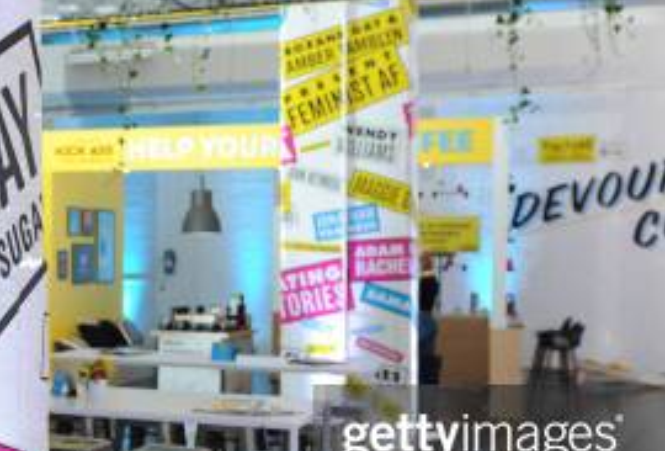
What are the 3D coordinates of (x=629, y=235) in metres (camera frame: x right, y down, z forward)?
(3.27, 0.13, 12.69)

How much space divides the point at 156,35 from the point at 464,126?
11.3 ft

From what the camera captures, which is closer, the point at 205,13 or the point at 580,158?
the point at 205,13

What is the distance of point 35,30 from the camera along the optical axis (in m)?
1.39

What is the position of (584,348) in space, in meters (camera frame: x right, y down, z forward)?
(2.83, 1.41, 12.73)

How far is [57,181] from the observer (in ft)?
31.2

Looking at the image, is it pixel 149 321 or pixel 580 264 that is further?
pixel 149 321

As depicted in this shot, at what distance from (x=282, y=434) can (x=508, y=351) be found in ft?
20.0

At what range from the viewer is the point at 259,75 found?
1211 cm

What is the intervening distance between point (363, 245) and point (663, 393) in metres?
5.34

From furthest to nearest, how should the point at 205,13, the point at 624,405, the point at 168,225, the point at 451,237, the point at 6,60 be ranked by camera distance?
the point at 168,225
the point at 451,237
the point at 624,405
the point at 205,13
the point at 6,60

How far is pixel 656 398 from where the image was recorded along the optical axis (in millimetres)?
10717

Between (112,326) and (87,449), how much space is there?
5.54 m

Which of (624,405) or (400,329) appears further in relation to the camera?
(624,405)

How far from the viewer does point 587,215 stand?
1282 centimetres

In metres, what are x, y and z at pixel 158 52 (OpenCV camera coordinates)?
(-1.90, -1.89, 11.79)

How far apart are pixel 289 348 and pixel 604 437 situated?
216cm

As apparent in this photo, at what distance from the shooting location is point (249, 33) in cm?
1210

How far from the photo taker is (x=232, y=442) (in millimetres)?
5395

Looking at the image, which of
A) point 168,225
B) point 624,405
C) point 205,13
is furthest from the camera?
point 168,225

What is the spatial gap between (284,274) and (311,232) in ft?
1.05

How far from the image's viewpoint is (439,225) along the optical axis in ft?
38.7

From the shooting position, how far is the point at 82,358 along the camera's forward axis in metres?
6.13
